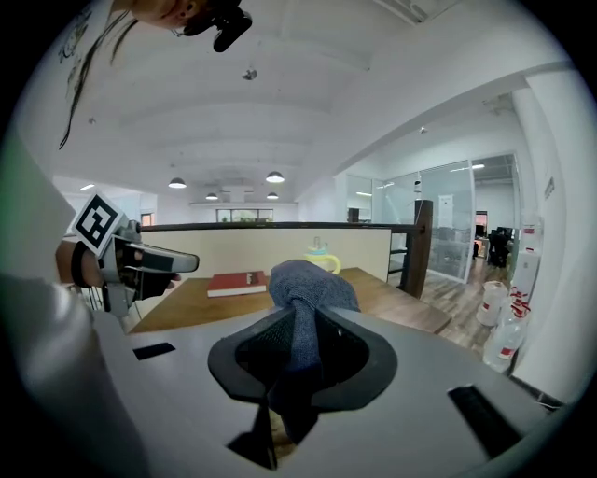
how much further back is the point at 333,159 compared to the point at 402,260
(in metres) Number only.
Answer:
1.73
Is the point at 284,328 at less than 0.2 meters from the camera?
Answer:
yep
between the point at 257,213 and the point at 339,133 which is further from camera
Answer:
point at 257,213
does the point at 222,159 sit further than 3 meters away from the lens
Answer:
yep
